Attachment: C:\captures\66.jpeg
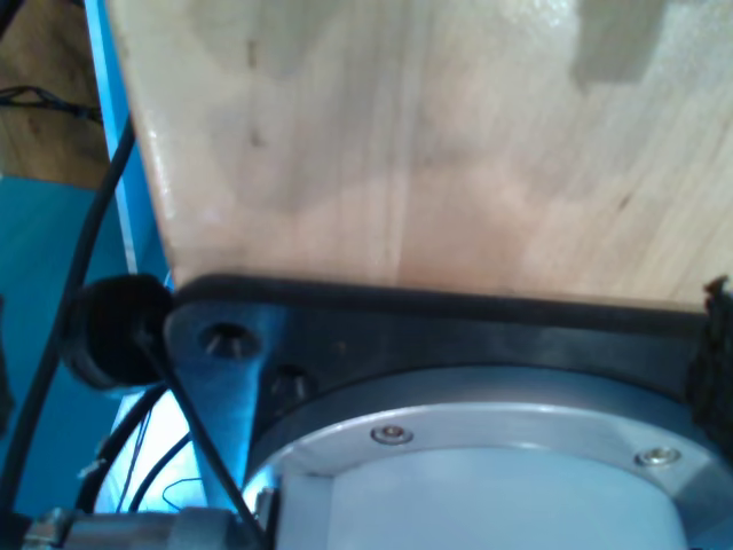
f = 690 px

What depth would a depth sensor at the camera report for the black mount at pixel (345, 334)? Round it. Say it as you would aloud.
five inches
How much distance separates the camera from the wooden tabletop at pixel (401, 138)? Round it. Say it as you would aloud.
four inches
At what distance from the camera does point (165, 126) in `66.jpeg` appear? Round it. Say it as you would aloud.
four inches
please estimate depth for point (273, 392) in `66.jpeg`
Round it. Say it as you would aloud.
six inches
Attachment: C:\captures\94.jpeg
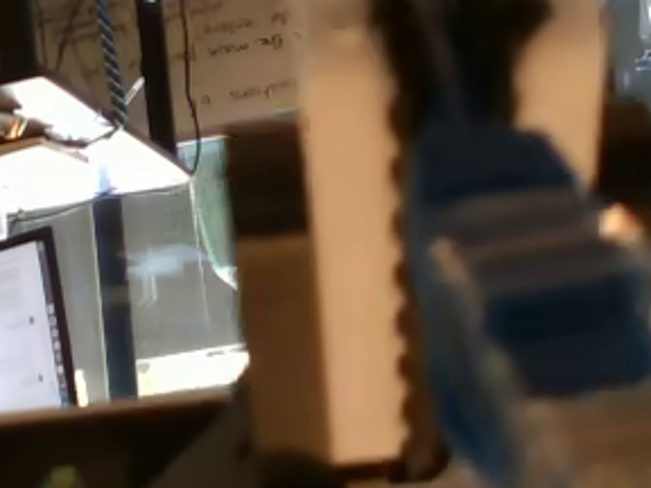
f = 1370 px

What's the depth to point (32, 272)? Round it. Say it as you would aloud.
eighty-four inches
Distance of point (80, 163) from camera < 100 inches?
yes
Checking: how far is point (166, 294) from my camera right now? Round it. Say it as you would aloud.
one hundred seventeen inches
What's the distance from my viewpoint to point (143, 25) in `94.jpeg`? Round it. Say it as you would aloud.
ninety-two inches
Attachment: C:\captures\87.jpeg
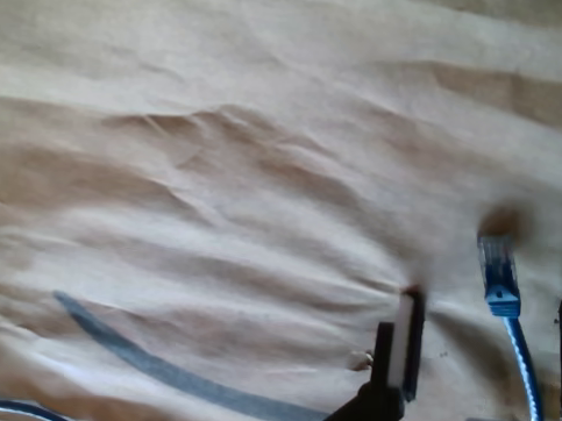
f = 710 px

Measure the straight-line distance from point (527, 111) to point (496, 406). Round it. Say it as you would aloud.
seven inches
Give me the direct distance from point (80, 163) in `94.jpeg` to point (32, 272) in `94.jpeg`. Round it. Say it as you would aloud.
nine inches
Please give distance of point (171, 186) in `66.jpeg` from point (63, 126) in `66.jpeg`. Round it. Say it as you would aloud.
forty-five inches
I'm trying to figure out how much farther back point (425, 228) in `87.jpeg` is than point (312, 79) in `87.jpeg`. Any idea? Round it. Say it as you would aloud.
two inches
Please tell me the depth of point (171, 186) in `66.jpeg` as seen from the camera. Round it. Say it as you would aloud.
five inches
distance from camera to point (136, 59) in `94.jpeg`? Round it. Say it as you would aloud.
ninety-three inches
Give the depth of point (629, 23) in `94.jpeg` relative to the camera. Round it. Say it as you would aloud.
one hundred twenty-seven inches
